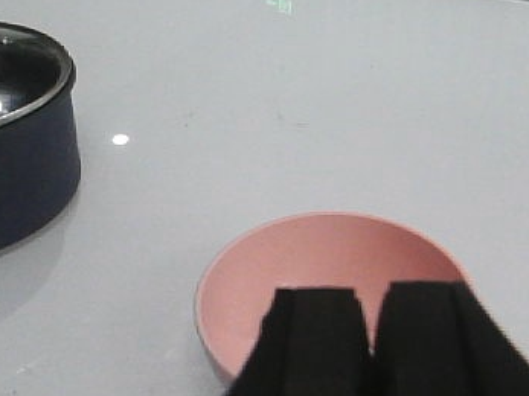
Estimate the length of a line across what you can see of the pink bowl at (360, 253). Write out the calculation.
True size ≈ 13.7 cm
Opposite edges: (195, 317), (436, 246)
Size in the image = sqrt((436 - 195)^2 + (317 - 246)^2) = 251 px
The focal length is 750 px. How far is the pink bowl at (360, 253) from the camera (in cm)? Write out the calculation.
Distance from the camera = focal length * true size / size in the image = 750 * 13.7 / 251 = 40.9 cm
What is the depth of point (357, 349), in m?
0.099
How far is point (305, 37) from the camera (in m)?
0.780
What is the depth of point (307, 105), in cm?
65.3
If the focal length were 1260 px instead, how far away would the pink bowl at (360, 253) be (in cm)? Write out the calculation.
Distance from the camera = focal length * true size / size in the image = 1260 * 13.7 / 251 = 68.8 cm
